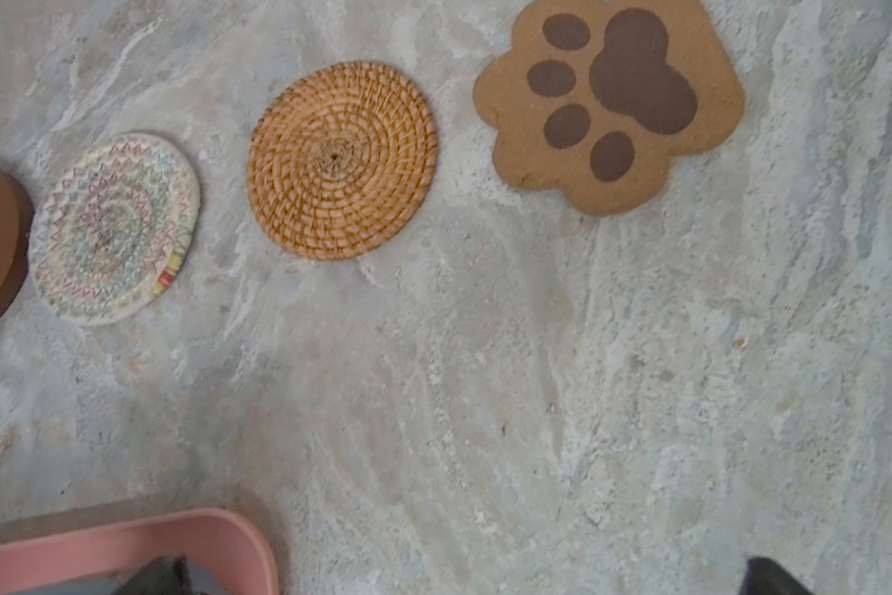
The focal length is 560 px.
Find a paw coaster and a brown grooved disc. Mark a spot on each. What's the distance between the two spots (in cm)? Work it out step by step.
Paw coaster: at (615, 89), depth ≈ 27.6 cm
Brown grooved disc: at (342, 141), depth ≈ 30.3 cm
Difference across the image ≈ 14.1 cm
Depth difference = 30.3 - 27.6 = 2.7 cm
Total distance = √(difference across the image² + depth difference²) = √(14.1² + 2.7²) = 14.4 cm
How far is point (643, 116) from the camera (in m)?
0.269
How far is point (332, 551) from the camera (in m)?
0.254
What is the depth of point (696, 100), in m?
0.266
